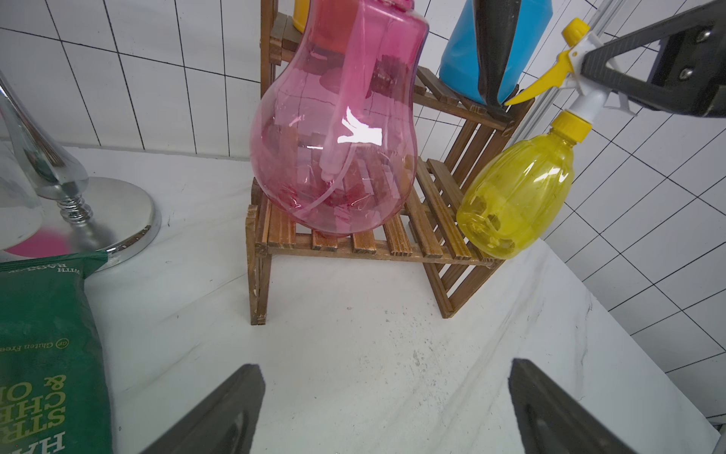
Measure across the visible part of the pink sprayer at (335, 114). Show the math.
Physical size: about 11.7 cm
Edge pixels: (258, 108), (412, 121)
Size in pixels = sqrt((412 - 258)^2 + (121 - 108)^2) = 155 px
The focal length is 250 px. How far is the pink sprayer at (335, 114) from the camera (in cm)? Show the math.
Depth = focal length * physical size / size in pixels = 250 * 11.7 / 155 = 18.9 cm
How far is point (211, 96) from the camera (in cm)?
43.3
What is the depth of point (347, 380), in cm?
30.6
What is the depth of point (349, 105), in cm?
17.5
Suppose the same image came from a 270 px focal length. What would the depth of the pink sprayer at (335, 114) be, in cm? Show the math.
Depth = focal length * physical size / size in pixels = 270 * 11.7 / 155 = 20.4 cm
